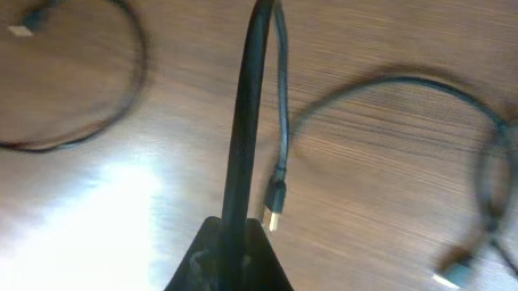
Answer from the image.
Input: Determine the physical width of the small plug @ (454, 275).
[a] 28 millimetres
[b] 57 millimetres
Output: a
